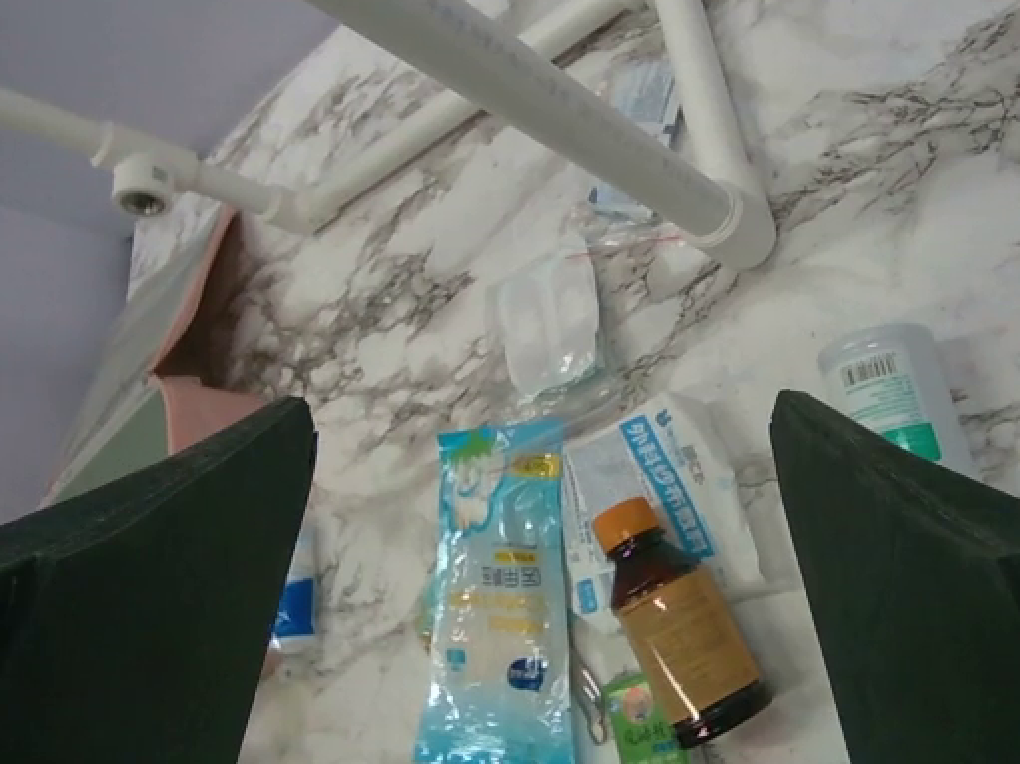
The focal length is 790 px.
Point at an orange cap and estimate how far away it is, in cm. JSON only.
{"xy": [631, 515], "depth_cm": 34.6}
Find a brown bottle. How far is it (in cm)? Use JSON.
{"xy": [693, 655], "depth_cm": 31.1}
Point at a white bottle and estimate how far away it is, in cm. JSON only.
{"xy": [883, 376], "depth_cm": 29.3}
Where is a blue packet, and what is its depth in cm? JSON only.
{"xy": [498, 709], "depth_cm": 39.5}
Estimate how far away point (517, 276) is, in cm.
48.7
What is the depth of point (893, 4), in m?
0.376
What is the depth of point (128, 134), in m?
0.549
